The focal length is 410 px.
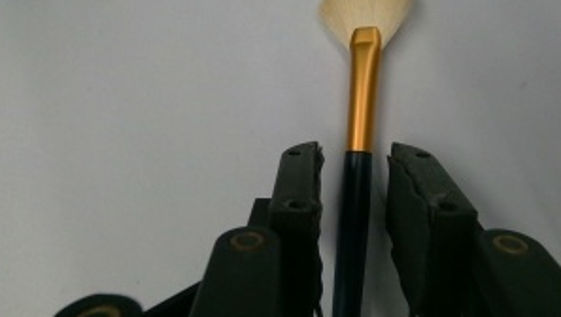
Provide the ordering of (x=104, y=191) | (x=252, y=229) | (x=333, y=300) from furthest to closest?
(x=104, y=191), (x=333, y=300), (x=252, y=229)

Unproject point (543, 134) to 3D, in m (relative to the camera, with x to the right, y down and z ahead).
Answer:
(0.070, -0.006, 0.103)

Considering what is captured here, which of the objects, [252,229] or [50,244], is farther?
[50,244]

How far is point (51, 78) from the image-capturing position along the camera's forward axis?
140 millimetres

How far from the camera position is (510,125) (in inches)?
4.15

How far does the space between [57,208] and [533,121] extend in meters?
0.141

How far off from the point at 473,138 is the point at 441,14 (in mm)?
38

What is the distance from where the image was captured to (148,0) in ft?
0.447

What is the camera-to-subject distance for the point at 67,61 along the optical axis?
0.139 metres

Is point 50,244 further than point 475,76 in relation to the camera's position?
Yes

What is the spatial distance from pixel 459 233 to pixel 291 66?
7.3 cm

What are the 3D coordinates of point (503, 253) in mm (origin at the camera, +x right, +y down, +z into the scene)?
(35, 15, 61)

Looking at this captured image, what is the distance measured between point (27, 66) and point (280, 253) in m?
0.124

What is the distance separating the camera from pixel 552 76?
10.5cm

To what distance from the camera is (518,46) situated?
0.354 ft

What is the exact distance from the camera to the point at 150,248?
12.3 centimetres

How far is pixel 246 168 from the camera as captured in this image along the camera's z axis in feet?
0.393

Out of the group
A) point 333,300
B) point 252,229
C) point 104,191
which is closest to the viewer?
point 252,229

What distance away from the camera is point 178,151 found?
0.125 meters

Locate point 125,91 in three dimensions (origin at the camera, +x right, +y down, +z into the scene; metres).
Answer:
(-0.049, -0.021, 0.133)

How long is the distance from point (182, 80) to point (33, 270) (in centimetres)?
7.3

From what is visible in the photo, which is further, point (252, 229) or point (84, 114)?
point (84, 114)

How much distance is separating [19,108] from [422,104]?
128 mm
